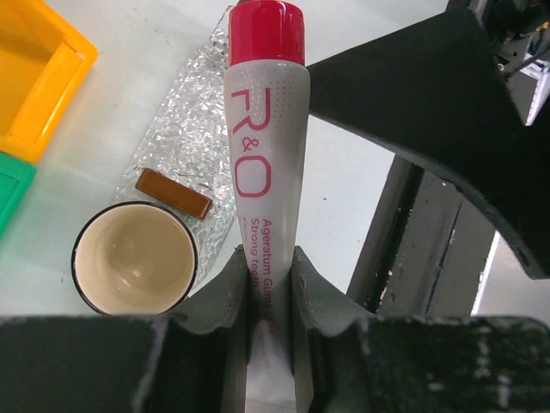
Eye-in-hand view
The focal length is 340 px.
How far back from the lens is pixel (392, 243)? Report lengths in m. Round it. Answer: 0.40
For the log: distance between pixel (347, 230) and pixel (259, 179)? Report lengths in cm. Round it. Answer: 28
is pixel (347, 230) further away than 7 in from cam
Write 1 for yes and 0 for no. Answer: 1
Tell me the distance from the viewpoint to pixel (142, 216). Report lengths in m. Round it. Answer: 0.28
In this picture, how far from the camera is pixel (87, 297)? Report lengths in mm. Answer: 240
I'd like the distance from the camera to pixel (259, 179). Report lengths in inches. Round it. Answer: 5
